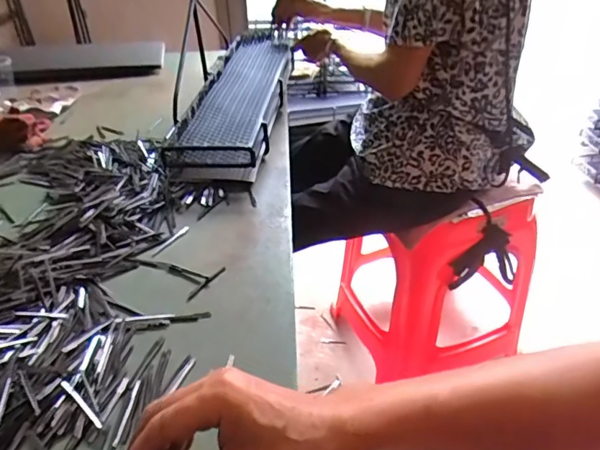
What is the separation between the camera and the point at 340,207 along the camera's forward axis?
91.7 cm

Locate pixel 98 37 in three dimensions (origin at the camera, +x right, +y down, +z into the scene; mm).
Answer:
(-732, -679, 1788)

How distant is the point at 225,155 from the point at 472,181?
446mm

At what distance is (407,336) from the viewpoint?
1.080 meters

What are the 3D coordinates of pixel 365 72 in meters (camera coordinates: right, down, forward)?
(0.114, -0.264, 0.851)

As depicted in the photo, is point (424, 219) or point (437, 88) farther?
point (424, 219)

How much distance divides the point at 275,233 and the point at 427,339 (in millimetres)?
548

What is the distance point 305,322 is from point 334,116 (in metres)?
1.139

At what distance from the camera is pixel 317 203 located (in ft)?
3.037

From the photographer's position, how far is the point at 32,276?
577 mm

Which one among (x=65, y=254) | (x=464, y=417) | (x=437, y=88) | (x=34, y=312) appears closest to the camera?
(x=464, y=417)

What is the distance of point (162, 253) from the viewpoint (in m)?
0.657

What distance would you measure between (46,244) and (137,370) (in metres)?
0.260

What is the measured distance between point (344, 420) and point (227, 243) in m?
0.415

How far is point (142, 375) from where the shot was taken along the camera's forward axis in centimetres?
49.5

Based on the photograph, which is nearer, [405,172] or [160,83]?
[405,172]

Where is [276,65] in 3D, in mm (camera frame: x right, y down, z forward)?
(-50, -344, 1065)

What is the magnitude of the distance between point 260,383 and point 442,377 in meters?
0.127

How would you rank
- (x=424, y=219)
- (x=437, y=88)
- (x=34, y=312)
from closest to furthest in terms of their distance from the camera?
(x=34, y=312)
(x=437, y=88)
(x=424, y=219)

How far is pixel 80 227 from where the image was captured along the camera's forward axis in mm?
667

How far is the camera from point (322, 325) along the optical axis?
134.2 centimetres

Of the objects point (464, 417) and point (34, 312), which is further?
point (34, 312)

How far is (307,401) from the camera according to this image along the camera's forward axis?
301mm
